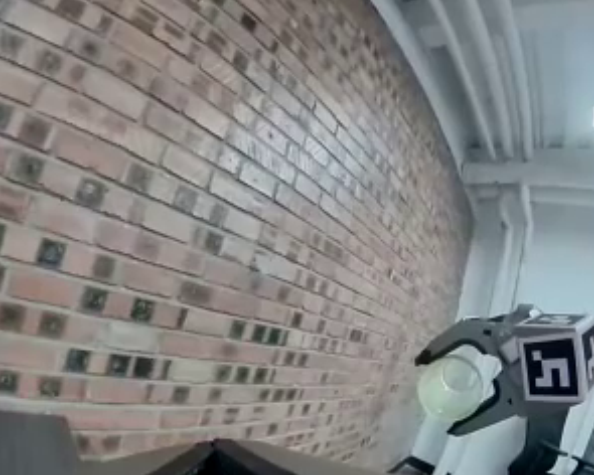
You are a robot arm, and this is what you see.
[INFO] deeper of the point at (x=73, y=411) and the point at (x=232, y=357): the point at (x=232, y=357)
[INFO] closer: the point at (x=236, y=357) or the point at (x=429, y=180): the point at (x=236, y=357)
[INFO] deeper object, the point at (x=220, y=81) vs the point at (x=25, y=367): the point at (x=220, y=81)
